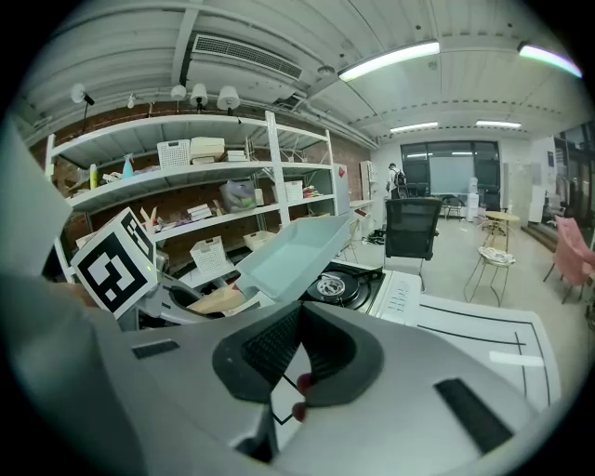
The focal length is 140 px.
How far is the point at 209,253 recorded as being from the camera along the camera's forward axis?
1.012m

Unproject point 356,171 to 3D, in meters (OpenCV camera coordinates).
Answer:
(1.660, -1.910, 3.902)

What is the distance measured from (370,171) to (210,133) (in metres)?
4.184

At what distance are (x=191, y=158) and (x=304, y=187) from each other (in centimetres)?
185.1

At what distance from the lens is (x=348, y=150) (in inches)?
138.10

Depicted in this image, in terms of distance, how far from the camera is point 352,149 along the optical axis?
3669 mm

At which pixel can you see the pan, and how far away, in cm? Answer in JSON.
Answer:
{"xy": [301, 253], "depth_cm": 29.8}

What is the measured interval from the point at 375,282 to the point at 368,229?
133.21 inches

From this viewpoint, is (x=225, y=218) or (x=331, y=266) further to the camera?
(x=225, y=218)

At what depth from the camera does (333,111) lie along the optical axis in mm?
2509

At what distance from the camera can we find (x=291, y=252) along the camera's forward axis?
0.313m

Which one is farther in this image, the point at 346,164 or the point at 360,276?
the point at 346,164

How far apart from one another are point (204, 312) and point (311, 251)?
0.710 feet

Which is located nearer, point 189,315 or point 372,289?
point 189,315

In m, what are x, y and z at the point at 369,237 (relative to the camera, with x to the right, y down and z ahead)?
(1.406, 0.065, 2.751)

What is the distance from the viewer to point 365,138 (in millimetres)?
3338

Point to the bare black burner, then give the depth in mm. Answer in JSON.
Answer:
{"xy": [337, 284], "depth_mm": 337}

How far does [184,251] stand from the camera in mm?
1340

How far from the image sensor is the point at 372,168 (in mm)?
3922
